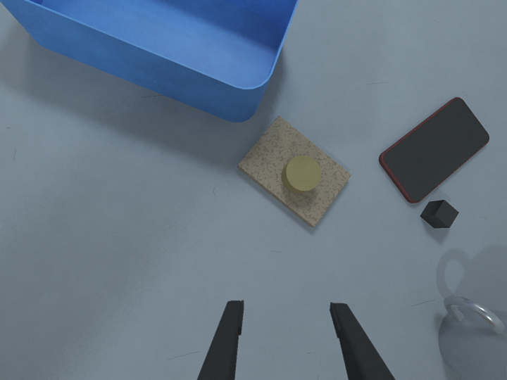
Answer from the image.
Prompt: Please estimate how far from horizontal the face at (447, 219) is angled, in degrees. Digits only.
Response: 0

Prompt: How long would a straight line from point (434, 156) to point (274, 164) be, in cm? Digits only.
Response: 20.1

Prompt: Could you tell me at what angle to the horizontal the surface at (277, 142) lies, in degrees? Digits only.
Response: 0

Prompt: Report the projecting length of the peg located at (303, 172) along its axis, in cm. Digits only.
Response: 2.0

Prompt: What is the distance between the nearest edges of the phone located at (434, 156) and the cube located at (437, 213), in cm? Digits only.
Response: 1.0

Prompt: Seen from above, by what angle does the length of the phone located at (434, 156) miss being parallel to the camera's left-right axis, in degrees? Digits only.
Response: 36

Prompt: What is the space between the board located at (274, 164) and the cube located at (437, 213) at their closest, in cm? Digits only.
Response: 10.1

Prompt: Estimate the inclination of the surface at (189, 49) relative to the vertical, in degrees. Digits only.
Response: 90

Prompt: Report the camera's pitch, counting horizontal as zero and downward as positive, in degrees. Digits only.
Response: 78

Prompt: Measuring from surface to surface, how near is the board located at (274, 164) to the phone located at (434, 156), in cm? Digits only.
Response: 4.5

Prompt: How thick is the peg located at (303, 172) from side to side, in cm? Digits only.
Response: 3.7

